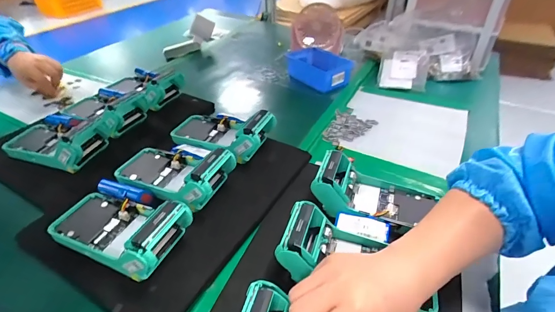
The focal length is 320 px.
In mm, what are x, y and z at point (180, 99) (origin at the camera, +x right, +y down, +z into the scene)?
(-207, -119, 686)

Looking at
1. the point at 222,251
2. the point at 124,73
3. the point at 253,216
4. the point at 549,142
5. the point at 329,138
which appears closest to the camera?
the point at 549,142

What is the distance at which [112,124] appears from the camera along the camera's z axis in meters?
0.534

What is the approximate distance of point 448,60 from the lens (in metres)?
0.793

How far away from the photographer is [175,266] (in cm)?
37.5

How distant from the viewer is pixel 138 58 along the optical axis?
4.821 feet

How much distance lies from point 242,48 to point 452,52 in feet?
1.916

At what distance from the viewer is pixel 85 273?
1.193ft

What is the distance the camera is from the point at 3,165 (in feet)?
1.703

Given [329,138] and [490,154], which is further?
[329,138]

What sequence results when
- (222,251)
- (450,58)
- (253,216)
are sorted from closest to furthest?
(222,251) < (253,216) < (450,58)

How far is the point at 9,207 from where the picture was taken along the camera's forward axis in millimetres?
452

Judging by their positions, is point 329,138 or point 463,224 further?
point 329,138

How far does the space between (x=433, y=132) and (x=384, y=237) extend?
326 millimetres

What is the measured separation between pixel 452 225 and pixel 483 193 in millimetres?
43

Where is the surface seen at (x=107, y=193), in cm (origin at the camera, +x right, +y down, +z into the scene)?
(-22.8, 5.0, 43.2)

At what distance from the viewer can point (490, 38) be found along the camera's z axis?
31.56 inches

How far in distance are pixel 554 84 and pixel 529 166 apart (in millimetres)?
2464

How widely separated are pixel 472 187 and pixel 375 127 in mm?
317

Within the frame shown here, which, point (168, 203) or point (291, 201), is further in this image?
point (291, 201)

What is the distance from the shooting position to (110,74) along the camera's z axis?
59.96 inches

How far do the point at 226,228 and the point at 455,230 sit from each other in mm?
267

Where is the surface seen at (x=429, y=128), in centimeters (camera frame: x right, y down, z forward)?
(29.8, -5.3, 63.1)
